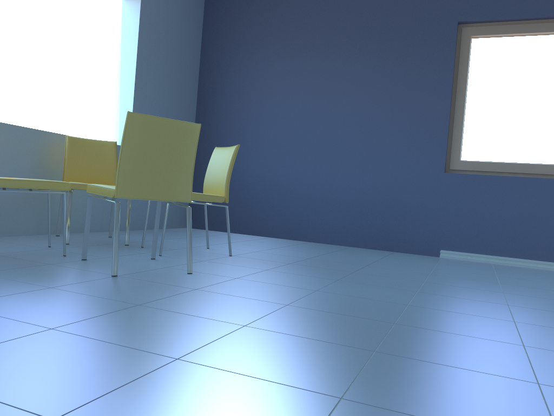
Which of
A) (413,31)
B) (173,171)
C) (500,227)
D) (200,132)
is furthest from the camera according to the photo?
(200,132)

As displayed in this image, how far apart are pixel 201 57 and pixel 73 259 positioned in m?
3.13

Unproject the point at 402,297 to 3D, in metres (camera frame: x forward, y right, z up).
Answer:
(2.10, 0.55, -0.39)

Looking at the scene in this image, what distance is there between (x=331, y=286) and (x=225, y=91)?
3.14 meters

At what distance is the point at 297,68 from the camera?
4546 millimetres

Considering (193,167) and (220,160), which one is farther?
(220,160)

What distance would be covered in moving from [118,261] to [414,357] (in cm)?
165

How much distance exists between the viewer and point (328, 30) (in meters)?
4.44

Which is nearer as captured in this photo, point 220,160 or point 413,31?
point 220,160

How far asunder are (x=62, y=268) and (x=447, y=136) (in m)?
3.17

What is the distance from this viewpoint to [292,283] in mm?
2230

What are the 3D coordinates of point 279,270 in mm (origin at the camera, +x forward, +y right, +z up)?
(2580, 16, -336)

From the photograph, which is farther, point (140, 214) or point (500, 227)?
point (140, 214)

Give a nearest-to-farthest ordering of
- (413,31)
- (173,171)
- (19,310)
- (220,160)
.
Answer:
(19,310) < (173,171) < (220,160) < (413,31)

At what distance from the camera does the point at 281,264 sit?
9.31 ft

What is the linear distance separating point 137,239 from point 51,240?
2.10 feet

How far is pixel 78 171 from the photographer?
3294mm

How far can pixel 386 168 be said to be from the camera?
4222 millimetres

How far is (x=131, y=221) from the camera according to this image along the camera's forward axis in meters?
4.17

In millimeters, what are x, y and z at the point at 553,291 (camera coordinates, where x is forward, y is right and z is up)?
(2649, 1528, -458)

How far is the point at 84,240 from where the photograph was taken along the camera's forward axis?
2371 mm

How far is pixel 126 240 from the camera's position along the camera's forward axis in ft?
10.2

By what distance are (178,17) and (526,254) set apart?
146 inches
